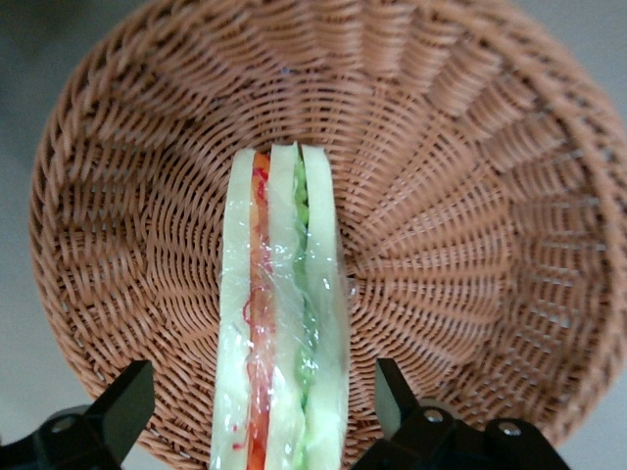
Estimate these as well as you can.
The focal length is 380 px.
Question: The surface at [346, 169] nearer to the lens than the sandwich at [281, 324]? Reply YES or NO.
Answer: NO

